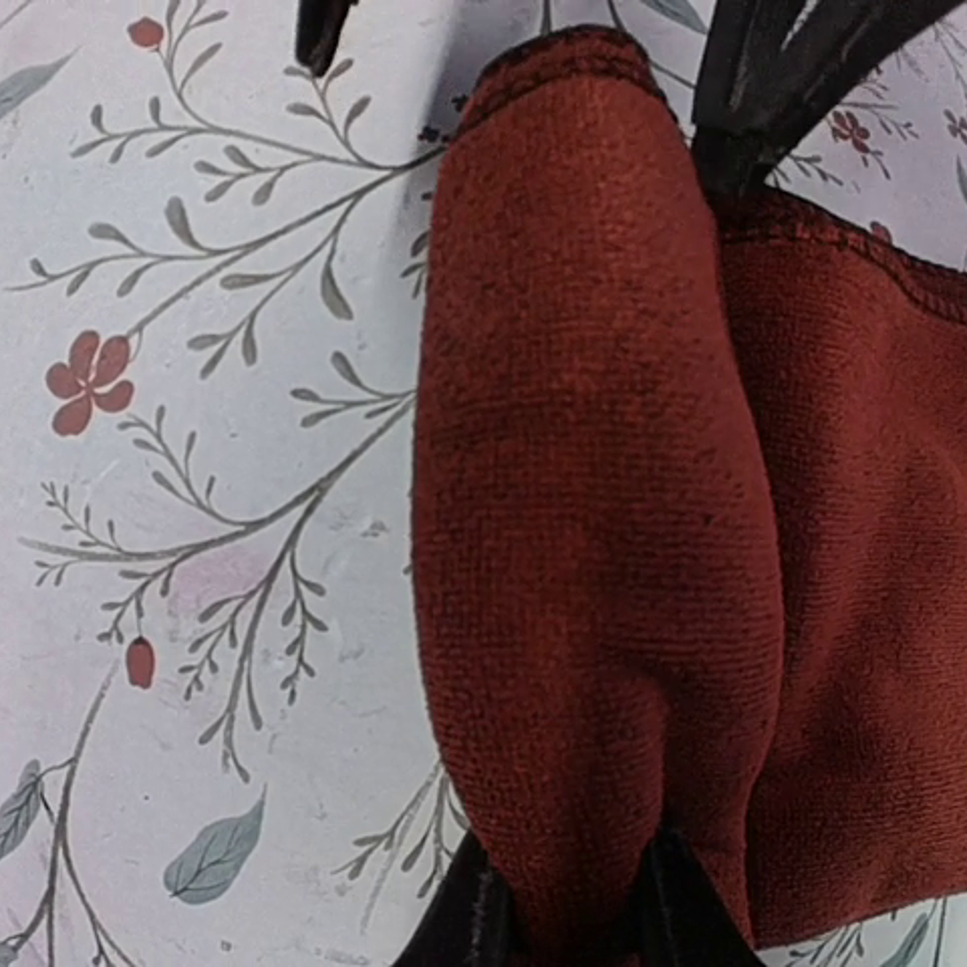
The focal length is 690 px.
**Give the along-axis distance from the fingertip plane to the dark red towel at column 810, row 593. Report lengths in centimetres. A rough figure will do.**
Depth-wise, along the approach, the dark red towel at column 810, row 593 lies in front of the fingers by 3 centimetres.

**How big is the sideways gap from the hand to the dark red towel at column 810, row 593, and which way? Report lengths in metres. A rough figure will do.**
The left-right offset of the dark red towel at column 810, row 593 with respect to the end effector is 0.04 metres to the right.

